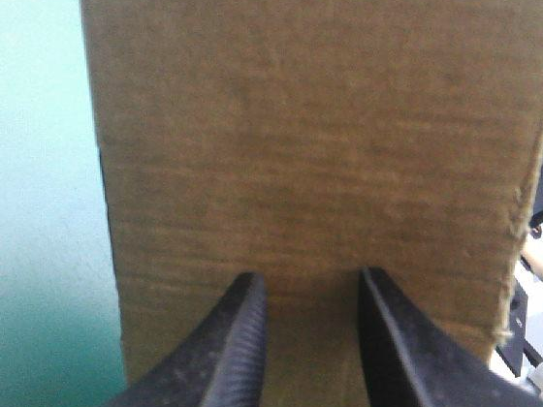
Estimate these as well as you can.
Question: Determine how far the end effector tips are from the brown box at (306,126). [centimetres] No need to be exact. Tell me briefly.
Answer: That's about 5 centimeters.

